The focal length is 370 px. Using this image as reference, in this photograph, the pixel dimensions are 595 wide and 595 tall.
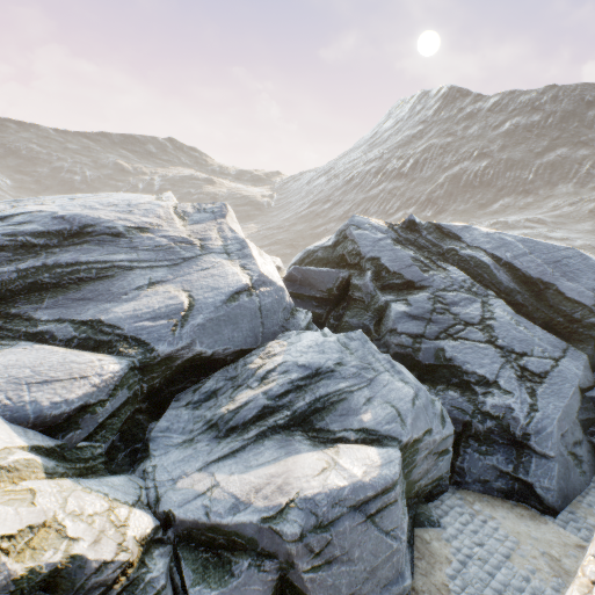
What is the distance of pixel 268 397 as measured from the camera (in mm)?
9129

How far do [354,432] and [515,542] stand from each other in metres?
4.58

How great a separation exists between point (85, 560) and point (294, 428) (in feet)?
13.9

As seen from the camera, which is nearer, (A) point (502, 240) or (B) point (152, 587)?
(B) point (152, 587)

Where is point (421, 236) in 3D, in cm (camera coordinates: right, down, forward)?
(577, -286, 1656)

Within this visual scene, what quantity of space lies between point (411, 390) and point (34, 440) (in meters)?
7.74

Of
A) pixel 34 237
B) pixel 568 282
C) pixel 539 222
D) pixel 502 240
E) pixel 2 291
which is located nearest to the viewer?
pixel 2 291

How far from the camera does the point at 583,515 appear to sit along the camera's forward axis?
369 inches

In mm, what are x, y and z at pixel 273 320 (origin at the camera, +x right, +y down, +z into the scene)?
(-736, 715, 12142)

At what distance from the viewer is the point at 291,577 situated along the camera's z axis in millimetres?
6353

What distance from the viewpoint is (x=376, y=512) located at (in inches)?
269

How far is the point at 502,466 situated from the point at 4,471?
10.8m

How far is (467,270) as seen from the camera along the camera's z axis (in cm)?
1478

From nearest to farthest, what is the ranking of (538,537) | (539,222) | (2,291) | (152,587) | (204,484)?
(152,587), (204,484), (538,537), (2,291), (539,222)

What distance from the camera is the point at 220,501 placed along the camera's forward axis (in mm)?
6989

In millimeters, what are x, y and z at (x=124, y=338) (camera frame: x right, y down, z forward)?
(-4223, 967, 9653)

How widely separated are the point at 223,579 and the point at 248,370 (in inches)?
186

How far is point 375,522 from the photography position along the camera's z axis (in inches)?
268

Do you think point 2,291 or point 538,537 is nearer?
point 538,537

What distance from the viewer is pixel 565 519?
9229 mm

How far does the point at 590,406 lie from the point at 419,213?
226ft

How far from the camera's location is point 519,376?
419 inches

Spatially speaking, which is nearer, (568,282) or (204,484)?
(204,484)
